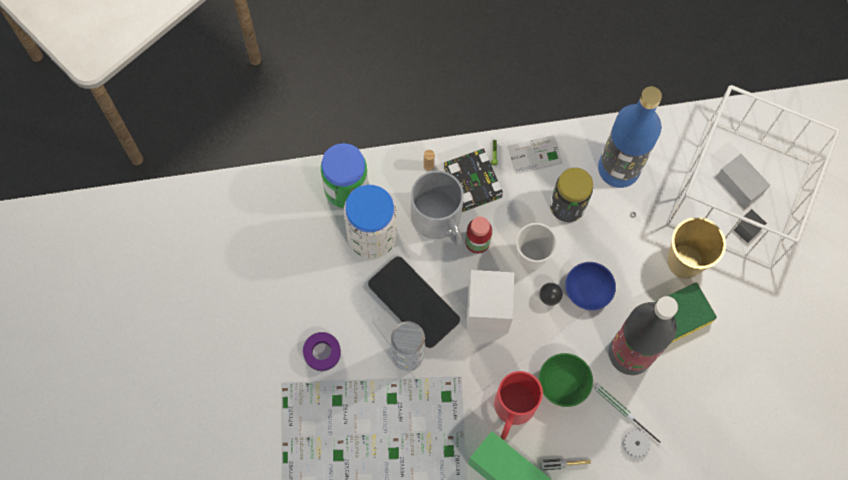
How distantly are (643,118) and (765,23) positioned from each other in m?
1.321

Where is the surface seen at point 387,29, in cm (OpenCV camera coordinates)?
(-9.1, -52.4, 307.1)

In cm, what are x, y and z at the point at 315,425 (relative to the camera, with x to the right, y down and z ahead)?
(-17.7, 30.3, 201.7)

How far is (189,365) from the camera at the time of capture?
204.7cm

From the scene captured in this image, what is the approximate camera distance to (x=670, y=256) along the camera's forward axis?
2.060m

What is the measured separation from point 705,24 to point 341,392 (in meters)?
1.562

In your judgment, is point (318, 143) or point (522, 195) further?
point (318, 143)

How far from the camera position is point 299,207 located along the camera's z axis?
213.5 centimetres

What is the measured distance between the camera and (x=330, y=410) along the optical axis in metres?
2.025

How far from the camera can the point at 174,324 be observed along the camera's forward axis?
81.41 inches

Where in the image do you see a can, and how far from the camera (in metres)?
[407, 346], 1.923 metres

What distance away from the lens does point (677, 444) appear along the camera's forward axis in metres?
2.017

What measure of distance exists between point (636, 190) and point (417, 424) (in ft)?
1.839

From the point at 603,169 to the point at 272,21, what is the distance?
4.078 feet

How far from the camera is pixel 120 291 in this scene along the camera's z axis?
82.06 inches

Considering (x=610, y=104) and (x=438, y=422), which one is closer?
(x=438, y=422)

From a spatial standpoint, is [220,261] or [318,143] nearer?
[220,261]

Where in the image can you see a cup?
[695,247]

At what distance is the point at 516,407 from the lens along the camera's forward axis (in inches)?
79.84
